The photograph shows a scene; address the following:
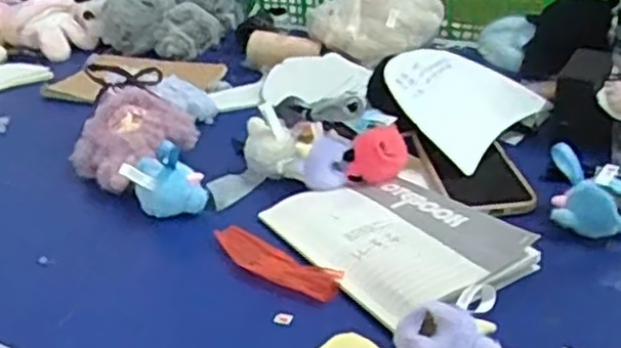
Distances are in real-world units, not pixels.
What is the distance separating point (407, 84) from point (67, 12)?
0.609m

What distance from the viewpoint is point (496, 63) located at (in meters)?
0.938

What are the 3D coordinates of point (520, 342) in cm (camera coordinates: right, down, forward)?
(14.0, 11.3, 48.9)

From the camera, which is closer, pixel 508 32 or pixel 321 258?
pixel 321 258

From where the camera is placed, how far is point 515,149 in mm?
740

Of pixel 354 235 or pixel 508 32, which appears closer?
pixel 354 235

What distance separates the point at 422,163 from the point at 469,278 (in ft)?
0.638

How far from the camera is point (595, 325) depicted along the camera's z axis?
0.501 meters

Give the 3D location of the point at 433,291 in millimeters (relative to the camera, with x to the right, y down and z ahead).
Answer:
(90, 85, 530)

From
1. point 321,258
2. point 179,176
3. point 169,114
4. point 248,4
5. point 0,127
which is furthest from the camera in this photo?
point 248,4

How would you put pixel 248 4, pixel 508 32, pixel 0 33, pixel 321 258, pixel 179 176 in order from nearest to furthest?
1. pixel 321 258
2. pixel 179 176
3. pixel 508 32
4. pixel 0 33
5. pixel 248 4

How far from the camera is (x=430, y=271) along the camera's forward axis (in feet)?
1.803

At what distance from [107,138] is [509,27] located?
549 millimetres

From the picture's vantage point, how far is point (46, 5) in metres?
1.120

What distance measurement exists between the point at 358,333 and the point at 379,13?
0.533 m

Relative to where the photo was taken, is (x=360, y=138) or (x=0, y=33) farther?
(x=0, y=33)

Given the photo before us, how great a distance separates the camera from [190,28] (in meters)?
1.032

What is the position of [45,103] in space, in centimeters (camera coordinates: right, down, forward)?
(-33.7, -8.9, 92.0)

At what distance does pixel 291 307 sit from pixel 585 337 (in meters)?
0.206

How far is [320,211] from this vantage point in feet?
2.082

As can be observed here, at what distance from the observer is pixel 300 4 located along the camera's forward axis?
1.177m

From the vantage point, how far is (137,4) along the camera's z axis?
3.433ft

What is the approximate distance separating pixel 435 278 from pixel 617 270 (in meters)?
0.143
